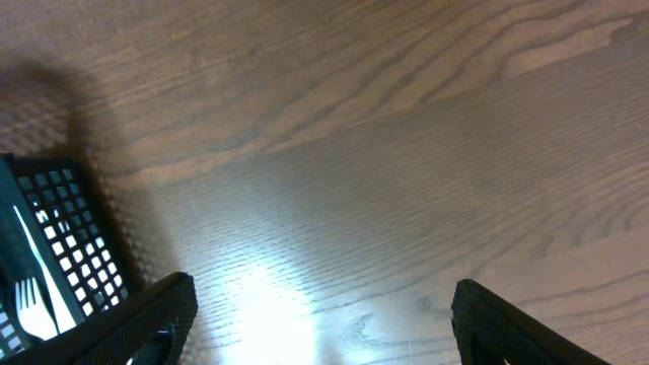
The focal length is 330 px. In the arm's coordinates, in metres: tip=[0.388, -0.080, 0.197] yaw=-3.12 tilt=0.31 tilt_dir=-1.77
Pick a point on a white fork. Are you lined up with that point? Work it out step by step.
White fork: at (34, 318)
Going straight down, the gripper lands at: (307, 189)
Error right in the picture ~ -0.245 m
Error up in the picture ~ -0.116 m
Picture right, in the arm's axes = (cos(yaw), sin(yaw)) = (cos(-3.12), sin(-3.12)) = (-1.000, -0.022)
Picture up, in the arm's axes = (-sin(yaw), cos(yaw)) = (0.022, -1.000)
Move = error right * picture right + error up * picture up = -0.245 * (-1.000, -0.022) + (-0.116) * (0.022, -1.000) = (0.242, 0.121) m
Goal = tip + move = (0.388, -0.080) + (0.242, 0.121) = (0.630, 0.041) m
Distance to move = sqrt(0.242**2 + 0.121**2) = 0.271 m
Lined up (within 0.02 m)? 0.271 >= 0.02, so no
